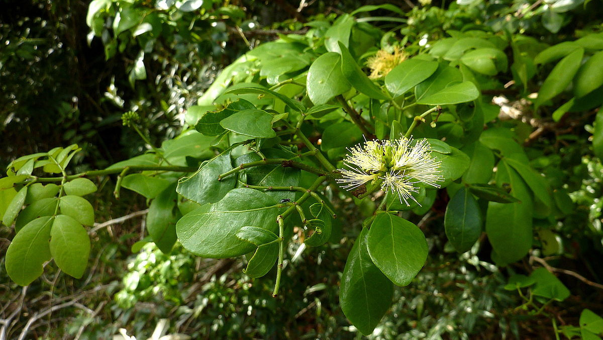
How long is the white pompom flower located at 392,166 from one end to the other (cm)? Tell me briefly. Roughly 5.4 centimeters at its longest.
how wide is the oval green leaf located at 397,247, more than 5.2 centimeters? No
The green leaf located at 364,288 — how long is it (cm)? Tell me briefly. Best guess, 5.2 centimeters.
Does the green leaf located at 364,288 fit in 1 centimeter of space side to side? No
Compare the depth of the green stem located at 112,171 and the oval green leaf located at 397,247. Which is farther? Tell me briefly. I'd go with the green stem.
The length of the green stem located at 112,171 is what (cm)? Tell me briefly. 11.0 centimeters end to end.
